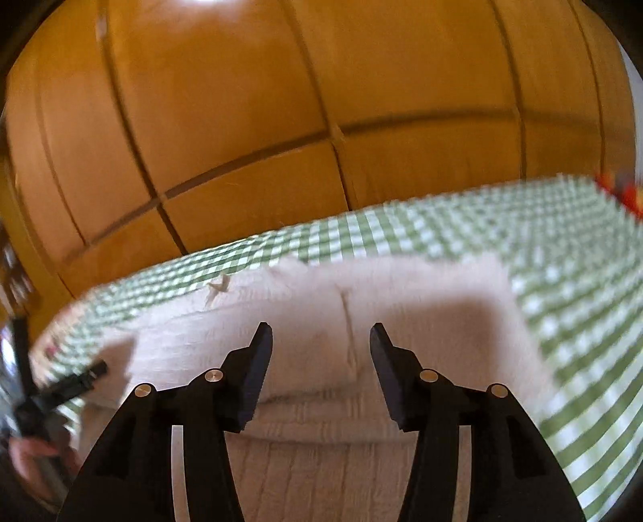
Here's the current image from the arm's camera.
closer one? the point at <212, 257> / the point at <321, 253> the point at <321, 253>
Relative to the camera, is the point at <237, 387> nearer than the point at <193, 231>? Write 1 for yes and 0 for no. 1
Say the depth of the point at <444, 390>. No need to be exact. 66 mm
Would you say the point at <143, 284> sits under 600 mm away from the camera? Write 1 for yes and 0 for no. 1
